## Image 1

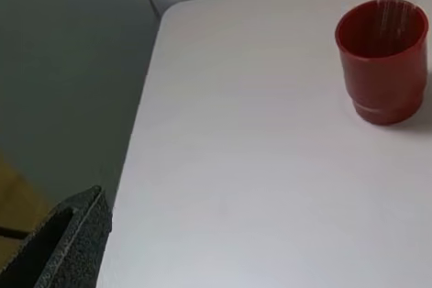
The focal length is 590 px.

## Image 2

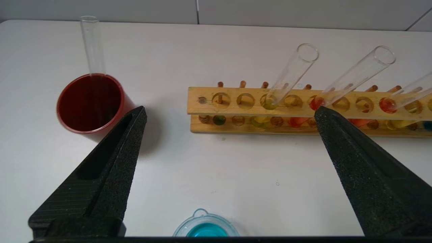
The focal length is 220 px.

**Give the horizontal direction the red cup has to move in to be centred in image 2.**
Right

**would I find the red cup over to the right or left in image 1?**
Right

